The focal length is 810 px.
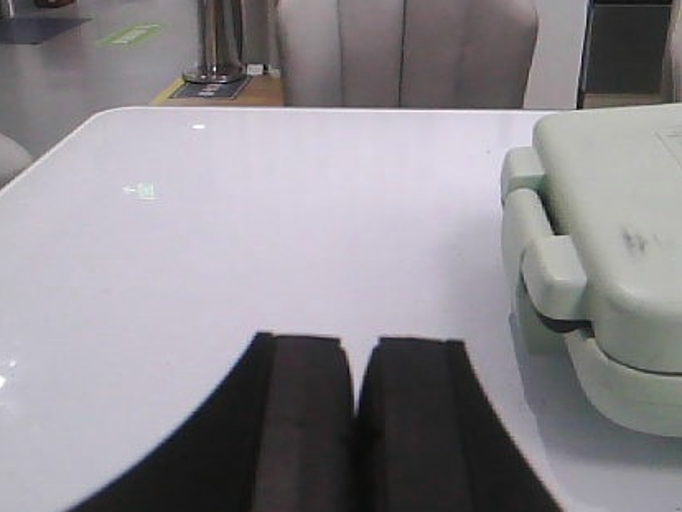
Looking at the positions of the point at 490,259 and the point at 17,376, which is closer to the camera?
the point at 17,376

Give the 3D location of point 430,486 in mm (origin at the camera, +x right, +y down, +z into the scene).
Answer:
(9, 23, 83)

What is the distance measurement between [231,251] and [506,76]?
1014 millimetres

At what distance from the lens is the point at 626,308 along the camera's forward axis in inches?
13.39

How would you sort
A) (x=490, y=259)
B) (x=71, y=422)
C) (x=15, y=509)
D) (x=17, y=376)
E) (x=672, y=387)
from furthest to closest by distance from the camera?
(x=490, y=259) → (x=17, y=376) → (x=71, y=422) → (x=15, y=509) → (x=672, y=387)

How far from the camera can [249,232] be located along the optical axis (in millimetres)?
623

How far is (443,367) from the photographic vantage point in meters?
0.106

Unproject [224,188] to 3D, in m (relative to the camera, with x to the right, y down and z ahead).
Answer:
(-0.102, -0.059, 0.708)

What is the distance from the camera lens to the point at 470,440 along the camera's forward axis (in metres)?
0.091

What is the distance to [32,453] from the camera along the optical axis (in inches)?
15.72

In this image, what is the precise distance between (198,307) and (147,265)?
0.075 metres

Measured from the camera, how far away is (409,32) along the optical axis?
158.0cm

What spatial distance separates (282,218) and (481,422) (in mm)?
560

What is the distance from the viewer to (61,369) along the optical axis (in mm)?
463

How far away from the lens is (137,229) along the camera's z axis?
0.632 m

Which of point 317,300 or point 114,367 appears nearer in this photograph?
point 114,367

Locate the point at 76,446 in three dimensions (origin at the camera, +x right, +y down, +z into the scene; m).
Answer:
(-0.128, 0.092, 0.404)

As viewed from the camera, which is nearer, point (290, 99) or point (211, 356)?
point (211, 356)

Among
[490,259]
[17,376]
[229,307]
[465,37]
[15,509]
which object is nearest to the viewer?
[15,509]

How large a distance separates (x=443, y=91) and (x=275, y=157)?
875mm

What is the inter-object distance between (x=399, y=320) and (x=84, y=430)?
193mm

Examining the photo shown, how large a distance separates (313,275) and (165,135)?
0.355 meters

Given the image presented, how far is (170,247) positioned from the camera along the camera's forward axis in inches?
23.67
